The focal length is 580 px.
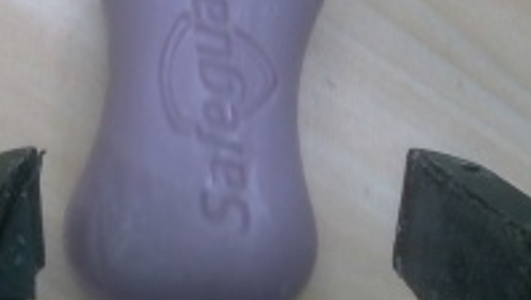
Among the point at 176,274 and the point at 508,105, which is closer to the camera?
the point at 176,274

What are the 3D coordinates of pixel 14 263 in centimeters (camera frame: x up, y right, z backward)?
(-1.7, -3.6, -7.9)

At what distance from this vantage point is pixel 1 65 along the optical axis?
134mm

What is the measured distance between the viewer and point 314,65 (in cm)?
15.2

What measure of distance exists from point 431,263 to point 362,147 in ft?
0.193

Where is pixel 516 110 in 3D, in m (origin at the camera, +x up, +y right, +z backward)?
(0.010, 0.064, -0.163)

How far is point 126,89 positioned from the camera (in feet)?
0.384

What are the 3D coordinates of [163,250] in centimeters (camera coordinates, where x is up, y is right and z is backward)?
(-2.0, -2.0, -11.1)

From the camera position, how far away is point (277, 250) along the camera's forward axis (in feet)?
0.385

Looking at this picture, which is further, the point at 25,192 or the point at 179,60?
the point at 179,60

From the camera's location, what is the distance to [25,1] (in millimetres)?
137

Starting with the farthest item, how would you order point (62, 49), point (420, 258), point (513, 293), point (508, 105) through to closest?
1. point (508, 105)
2. point (62, 49)
3. point (420, 258)
4. point (513, 293)

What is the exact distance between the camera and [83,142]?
0.137 meters

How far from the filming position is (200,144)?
0.375ft

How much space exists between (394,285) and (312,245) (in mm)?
35

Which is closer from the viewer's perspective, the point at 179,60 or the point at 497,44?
the point at 179,60

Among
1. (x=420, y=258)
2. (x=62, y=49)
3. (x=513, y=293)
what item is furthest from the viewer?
(x=62, y=49)

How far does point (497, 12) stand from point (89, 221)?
0.396 ft

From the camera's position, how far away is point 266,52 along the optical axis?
0.121 meters

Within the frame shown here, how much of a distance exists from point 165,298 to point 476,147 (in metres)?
0.092

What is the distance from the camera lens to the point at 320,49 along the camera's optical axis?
0.501 feet

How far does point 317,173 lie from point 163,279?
0.053 metres

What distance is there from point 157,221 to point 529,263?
0.063 metres
